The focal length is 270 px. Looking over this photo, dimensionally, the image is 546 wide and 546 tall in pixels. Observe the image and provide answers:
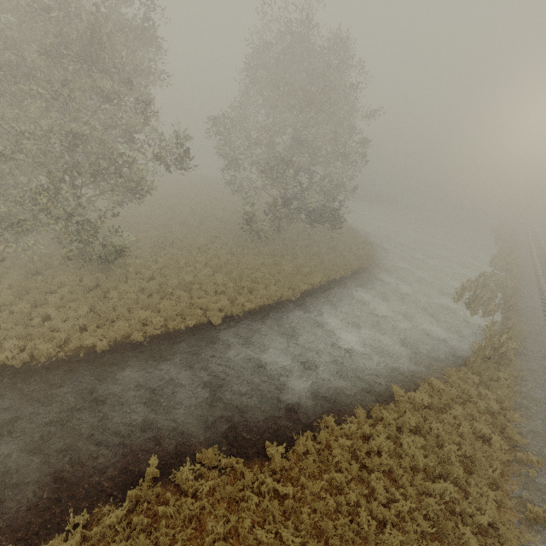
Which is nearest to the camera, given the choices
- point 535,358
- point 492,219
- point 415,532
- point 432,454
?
point 415,532

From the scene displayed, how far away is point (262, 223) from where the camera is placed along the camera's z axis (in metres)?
23.0

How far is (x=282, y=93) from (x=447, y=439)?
2379 cm

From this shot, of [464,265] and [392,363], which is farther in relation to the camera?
[464,265]

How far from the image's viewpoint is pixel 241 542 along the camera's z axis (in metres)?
7.02

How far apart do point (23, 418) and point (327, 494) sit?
32.9 feet

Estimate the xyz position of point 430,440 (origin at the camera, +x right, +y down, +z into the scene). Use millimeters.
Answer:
(5896, 6280, 10227)

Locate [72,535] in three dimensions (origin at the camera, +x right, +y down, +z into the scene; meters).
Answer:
(-4.90, 6.40, 6.66)

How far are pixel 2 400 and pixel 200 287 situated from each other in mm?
10103

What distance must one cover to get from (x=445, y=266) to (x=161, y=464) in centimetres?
3140

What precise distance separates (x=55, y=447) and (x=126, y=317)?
611 centimetres

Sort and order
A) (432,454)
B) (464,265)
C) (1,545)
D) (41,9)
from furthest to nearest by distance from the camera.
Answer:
(464,265)
(41,9)
(432,454)
(1,545)

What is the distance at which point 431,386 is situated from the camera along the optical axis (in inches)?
505

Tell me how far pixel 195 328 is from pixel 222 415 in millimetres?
5093

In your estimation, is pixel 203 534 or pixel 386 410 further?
pixel 386 410

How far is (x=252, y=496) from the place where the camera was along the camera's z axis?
754 cm

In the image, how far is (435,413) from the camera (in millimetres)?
11305

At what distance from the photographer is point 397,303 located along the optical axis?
66.6 feet

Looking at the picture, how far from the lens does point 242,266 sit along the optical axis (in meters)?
20.1

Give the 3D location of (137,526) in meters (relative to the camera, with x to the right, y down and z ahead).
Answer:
(-3.31, 6.21, 6.68)

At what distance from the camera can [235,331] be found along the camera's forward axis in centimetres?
1449

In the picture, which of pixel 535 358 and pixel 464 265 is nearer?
pixel 535 358

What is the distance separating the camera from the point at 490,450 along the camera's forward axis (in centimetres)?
998
